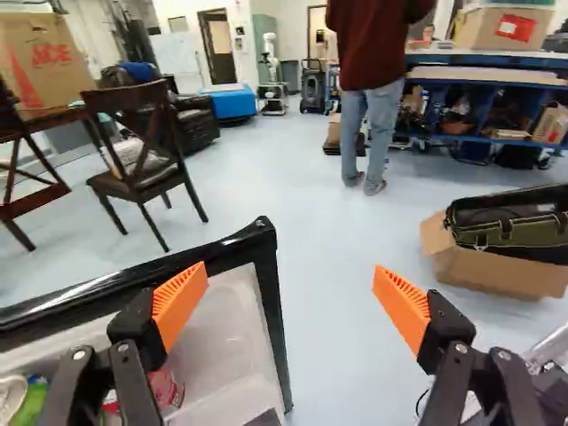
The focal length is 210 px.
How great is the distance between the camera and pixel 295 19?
497.3cm

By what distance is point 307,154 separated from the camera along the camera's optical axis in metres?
2.601

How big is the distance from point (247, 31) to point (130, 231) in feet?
17.540

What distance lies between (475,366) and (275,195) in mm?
1803

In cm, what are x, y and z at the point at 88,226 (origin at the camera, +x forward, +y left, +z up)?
(159.8, 157.3, -3.8)

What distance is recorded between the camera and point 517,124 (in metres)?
1.664

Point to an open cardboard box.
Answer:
[485, 278]

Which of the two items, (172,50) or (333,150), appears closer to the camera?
(333,150)

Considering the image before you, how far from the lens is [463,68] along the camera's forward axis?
151.9 centimetres

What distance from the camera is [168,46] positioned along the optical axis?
16.314 feet

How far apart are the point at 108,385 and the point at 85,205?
2.482 meters

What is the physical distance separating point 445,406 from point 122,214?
7.202 feet

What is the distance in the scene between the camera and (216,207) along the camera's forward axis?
1.753 meters

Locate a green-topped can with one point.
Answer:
(33,401)

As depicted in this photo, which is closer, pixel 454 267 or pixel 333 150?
pixel 454 267

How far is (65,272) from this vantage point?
1.240 m

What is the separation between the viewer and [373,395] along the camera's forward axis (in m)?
0.747

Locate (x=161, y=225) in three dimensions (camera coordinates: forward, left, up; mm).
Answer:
(1575, 978, -30)

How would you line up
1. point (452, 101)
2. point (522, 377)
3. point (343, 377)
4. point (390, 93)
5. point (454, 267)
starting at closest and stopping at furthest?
1. point (522, 377)
2. point (343, 377)
3. point (454, 267)
4. point (390, 93)
5. point (452, 101)
